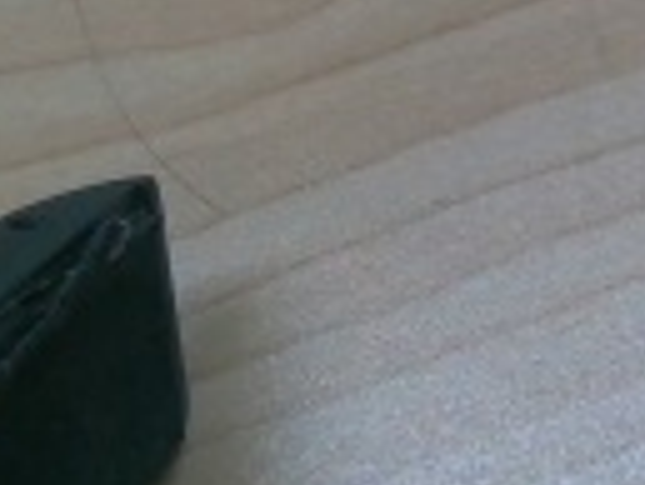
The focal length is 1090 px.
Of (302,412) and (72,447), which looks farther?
(302,412)

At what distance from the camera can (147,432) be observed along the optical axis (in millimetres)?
101

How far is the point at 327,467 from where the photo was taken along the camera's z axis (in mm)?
104

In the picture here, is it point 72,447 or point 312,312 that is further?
point 312,312

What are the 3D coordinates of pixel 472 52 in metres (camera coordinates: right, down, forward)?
(0.016, -0.020, 0.116)

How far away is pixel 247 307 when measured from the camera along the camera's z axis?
11.2 centimetres

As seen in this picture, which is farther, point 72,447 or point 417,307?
point 417,307

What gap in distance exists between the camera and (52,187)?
0.395 feet

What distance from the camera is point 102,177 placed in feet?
0.393

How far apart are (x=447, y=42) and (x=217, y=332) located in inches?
1.51

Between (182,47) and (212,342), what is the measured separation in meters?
0.034

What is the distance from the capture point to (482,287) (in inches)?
4.20

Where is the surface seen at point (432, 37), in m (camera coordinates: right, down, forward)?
(0.012, -0.022, 0.118)

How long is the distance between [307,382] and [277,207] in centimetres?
1.9

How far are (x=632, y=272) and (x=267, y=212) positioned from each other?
3.7 centimetres

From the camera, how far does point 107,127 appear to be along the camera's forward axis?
0.122 metres

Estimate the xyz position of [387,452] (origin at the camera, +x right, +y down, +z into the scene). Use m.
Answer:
(0.006, 0.019, 0.103)

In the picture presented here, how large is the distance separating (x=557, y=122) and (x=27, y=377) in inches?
2.30

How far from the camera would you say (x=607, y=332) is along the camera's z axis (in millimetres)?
102

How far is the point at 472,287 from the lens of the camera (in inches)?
4.21
